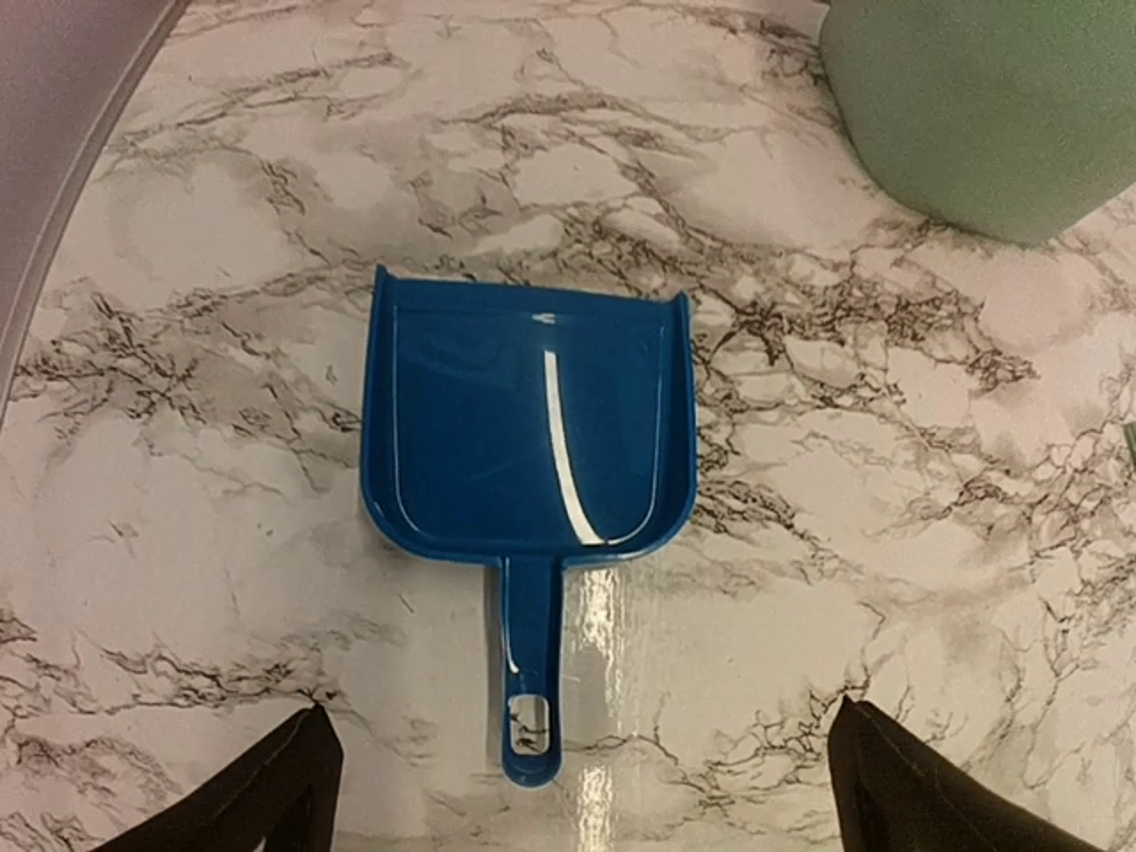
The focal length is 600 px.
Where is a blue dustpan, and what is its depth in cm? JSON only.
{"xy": [529, 412], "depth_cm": 22.0}
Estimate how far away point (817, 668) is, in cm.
21.7
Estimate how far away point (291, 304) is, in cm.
22.7
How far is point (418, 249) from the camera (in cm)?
24.3
